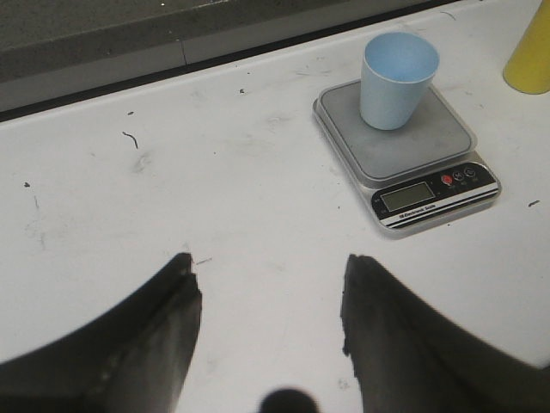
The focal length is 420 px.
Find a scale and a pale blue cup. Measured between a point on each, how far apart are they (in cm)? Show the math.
Scale: pixel (418, 175), depth ≈ 46.1 cm
Pale blue cup: pixel (400, 60), depth ≈ 45.9 cm
Gap across the image ≈ 12.7 cm
Depth gap = 46.1 − 45.9 = 0.2 cm
Total distance = √(gap across the image² + depth gap²) = √(12.7² + 0.2²) = 12.7 cm
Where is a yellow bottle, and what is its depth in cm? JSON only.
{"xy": [528, 66], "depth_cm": 53.6}
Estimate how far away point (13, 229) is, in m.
0.451
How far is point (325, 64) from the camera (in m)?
0.597
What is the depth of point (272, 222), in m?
0.455
